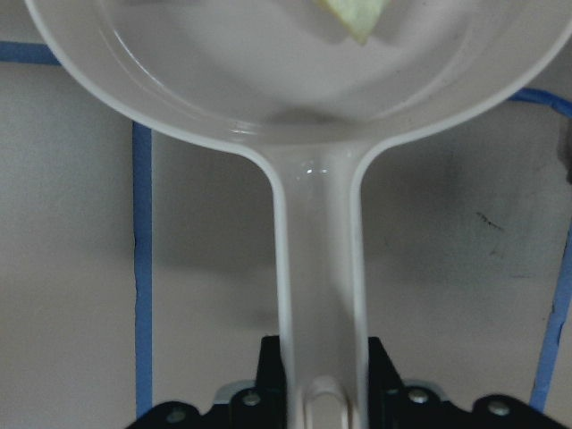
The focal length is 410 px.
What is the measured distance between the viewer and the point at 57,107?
0.710 feet

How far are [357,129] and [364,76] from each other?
32 mm

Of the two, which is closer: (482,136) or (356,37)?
(356,37)

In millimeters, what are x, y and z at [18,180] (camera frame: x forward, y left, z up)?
(224, 147, 19)

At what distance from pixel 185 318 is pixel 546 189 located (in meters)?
0.212

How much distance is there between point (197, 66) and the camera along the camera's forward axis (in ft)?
0.615

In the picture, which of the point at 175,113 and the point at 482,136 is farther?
the point at 482,136

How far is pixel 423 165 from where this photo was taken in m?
0.221

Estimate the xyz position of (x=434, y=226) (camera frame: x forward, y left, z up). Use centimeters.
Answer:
(22.8, -8.0, -0.6)

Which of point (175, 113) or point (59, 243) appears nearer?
point (175, 113)

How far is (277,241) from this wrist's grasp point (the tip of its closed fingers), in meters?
0.053

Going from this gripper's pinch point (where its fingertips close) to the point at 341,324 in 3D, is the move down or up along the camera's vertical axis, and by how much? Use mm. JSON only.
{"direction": "up", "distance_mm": 21}

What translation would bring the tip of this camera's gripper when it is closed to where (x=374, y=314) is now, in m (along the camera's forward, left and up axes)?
(0.078, -0.037, 0.001)

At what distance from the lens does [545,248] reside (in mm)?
229

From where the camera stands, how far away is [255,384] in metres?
0.123

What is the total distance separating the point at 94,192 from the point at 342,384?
0.166 meters

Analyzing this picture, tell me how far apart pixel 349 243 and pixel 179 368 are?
15.6 cm

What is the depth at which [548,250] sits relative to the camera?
0.753ft

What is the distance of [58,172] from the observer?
0.733 feet

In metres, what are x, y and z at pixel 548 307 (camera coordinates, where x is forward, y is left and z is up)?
(0.236, -0.149, -0.052)

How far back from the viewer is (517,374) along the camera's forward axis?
245 millimetres

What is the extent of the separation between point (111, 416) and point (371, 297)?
0.174 m

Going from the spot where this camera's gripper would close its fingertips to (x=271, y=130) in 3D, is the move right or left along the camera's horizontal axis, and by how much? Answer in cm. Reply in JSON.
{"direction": "left", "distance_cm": 2.0}

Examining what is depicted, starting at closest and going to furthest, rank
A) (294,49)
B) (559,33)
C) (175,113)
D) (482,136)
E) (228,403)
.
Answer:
(228,403)
(559,33)
(175,113)
(294,49)
(482,136)

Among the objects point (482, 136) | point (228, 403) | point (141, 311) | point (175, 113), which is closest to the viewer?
point (228, 403)

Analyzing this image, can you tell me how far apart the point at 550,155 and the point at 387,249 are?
9.9 centimetres

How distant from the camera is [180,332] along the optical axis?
24.1cm
